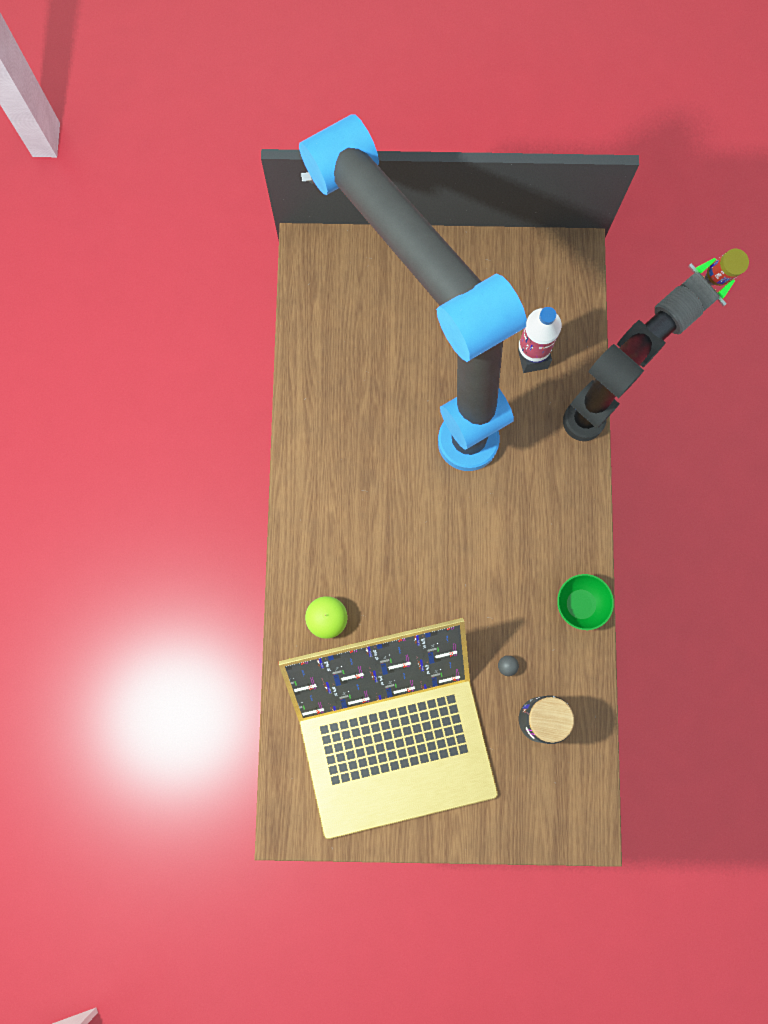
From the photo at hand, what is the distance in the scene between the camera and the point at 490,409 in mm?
1791

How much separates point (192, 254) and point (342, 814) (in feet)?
6.105

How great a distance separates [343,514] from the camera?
204.4 cm

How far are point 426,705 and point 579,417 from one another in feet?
2.066

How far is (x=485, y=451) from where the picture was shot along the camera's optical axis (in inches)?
80.06

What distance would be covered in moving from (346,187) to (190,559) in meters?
1.511

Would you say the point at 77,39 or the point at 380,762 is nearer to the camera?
the point at 380,762

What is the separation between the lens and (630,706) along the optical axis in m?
2.851

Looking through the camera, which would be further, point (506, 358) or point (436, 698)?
point (506, 358)

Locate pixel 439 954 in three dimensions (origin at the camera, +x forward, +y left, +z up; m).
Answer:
(2.724, -0.147, -1.168)

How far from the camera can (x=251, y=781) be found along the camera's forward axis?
2.810 meters

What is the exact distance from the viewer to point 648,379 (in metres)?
3.037

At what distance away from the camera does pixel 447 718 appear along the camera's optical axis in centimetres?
195.4

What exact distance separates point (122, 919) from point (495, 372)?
190.7cm

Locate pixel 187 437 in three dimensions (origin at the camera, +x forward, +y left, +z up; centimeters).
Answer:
(299.9, 57.1, 21.7)

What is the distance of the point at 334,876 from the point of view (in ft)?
9.062

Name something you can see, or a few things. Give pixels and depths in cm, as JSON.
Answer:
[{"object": "bowl", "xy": [585, 602], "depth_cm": 200.7}, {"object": "laptop", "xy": [390, 728], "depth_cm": 195.1}]

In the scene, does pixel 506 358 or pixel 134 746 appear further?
pixel 134 746
